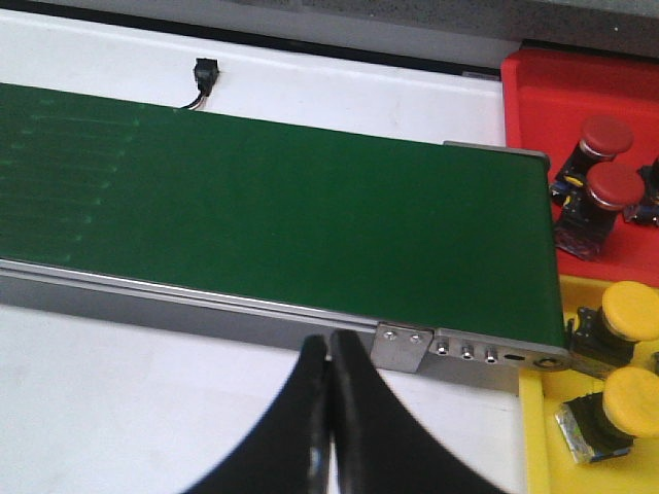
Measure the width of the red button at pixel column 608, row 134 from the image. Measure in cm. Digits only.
3.6
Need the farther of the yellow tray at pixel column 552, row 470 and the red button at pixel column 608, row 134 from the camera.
red button
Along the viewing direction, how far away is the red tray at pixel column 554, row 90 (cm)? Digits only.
51.0
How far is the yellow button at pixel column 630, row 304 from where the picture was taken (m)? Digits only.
0.300
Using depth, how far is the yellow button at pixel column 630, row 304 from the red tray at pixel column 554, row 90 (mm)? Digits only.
284
